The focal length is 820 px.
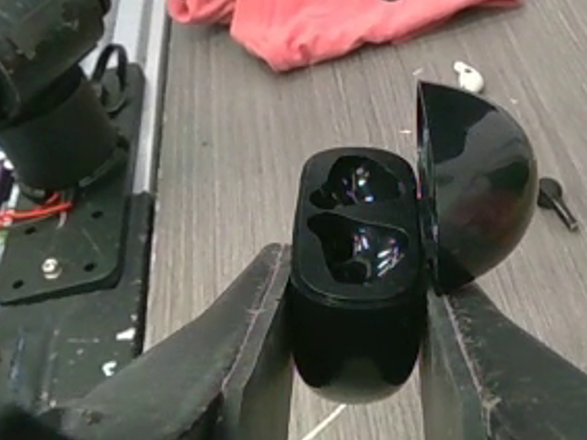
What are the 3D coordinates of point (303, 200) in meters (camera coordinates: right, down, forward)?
(0.002, -0.003, 0.135)

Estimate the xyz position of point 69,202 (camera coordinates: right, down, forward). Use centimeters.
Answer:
(-12.7, -1.1, 48.2)

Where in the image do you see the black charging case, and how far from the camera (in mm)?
(345,254), 129 mm

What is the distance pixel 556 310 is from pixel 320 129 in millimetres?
190

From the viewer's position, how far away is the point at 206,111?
0.531 metres

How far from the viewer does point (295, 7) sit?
55.2 centimetres

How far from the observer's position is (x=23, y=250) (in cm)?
46.9

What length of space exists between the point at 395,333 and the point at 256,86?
1.413ft

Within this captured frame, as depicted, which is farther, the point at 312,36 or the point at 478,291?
the point at 312,36

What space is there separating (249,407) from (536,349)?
1.32 inches

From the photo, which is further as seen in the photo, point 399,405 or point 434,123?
point 399,405

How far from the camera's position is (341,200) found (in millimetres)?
139

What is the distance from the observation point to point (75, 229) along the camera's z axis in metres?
0.470

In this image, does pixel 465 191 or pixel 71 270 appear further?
pixel 71 270

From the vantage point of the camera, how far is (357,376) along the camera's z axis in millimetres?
126

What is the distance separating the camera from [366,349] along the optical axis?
12.2cm

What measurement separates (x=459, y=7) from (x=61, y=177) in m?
0.267

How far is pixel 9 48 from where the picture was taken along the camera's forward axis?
0.397 meters
